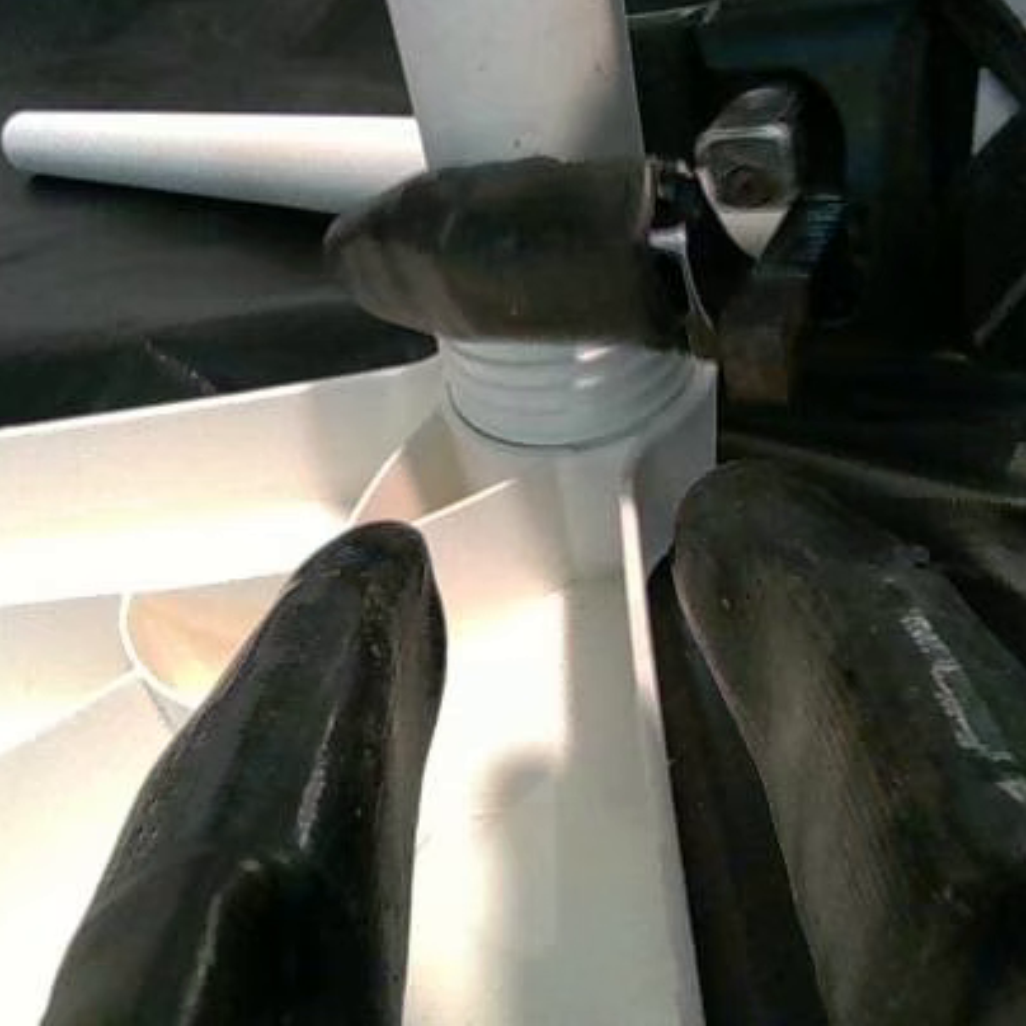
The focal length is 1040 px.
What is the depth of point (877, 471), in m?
0.20
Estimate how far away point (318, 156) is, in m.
0.33
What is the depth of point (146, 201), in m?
0.38
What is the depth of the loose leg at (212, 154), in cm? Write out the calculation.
Physical size ≈ 2.9 cm
Endpoints: (212, 197), (213, 113)
Size in the image = √((213 - 212)² + (197 - 113)²) = 84 px
Depth = focal length · physical size / size in the image = 1040 · 2.9 / 84 = 35.9 cm
